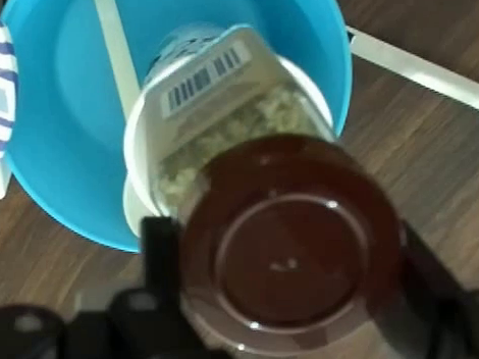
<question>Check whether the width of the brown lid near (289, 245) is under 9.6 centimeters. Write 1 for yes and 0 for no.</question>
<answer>1</answer>
